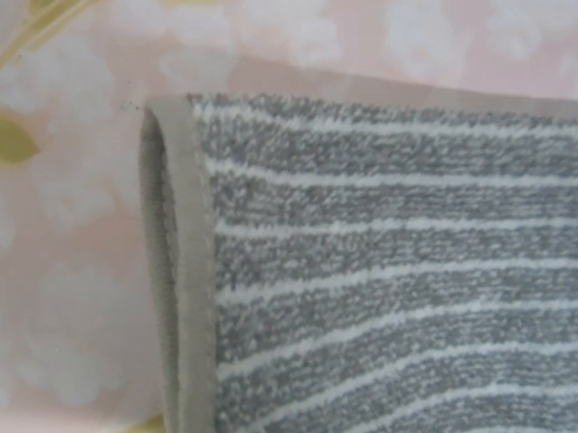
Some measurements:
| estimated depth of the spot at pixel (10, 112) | 132 millimetres |
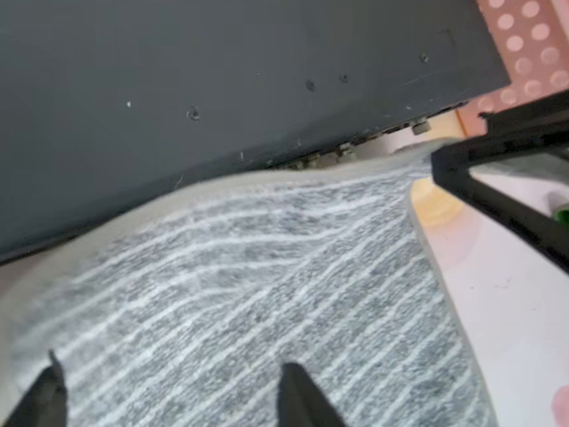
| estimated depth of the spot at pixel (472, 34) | 309 millimetres |
